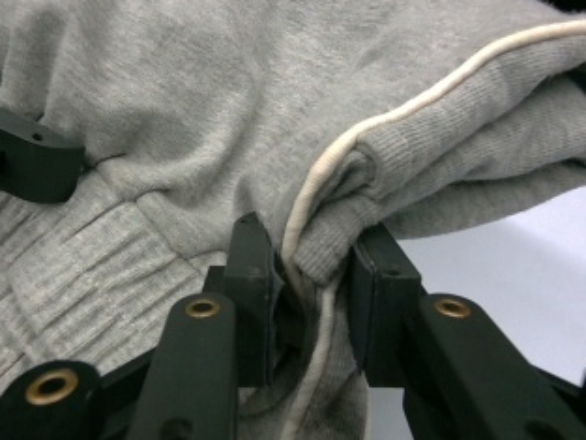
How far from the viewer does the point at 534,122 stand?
8.5 cm

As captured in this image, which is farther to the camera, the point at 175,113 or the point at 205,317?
the point at 175,113

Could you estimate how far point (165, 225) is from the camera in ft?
0.363

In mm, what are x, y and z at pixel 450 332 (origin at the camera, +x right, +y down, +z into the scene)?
(24, 17, 63)

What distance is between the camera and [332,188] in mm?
80

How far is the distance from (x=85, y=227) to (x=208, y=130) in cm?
4.2

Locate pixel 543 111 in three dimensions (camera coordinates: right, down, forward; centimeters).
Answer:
(5.1, -2.2, 8.6)

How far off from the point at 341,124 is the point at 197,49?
57mm

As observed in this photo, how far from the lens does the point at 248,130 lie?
0.350 feet

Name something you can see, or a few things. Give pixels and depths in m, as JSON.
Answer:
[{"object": "ribbed hem", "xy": [43, 278], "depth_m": 0.104}]

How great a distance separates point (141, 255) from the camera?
0.347 ft

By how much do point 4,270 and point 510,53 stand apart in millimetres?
140

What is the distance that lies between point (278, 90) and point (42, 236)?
3.06 inches

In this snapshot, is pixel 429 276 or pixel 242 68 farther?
pixel 429 276

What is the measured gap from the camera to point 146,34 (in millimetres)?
115

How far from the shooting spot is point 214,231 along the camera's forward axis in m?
0.107

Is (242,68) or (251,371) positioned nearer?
(251,371)

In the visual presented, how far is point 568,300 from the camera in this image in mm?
228
